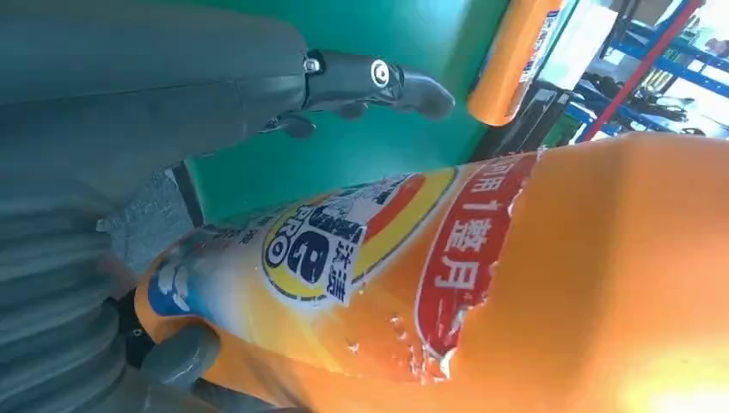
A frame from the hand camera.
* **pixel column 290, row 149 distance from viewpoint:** 33.9 cm.
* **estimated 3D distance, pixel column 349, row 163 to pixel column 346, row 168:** 0.6 cm.
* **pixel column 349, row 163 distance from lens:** 43.0 cm.
